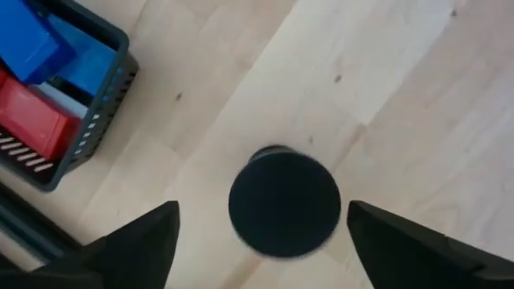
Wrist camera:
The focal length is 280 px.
1. left/right + up/down from the gripper axis to the blue block at (30, 46)
Roughly is fine.
left by 139 millimetres, up by 62 millimetres
2. Along the viewing direction, how far away is the blue block at (30, 46)? Roughly is fine.
175 millimetres
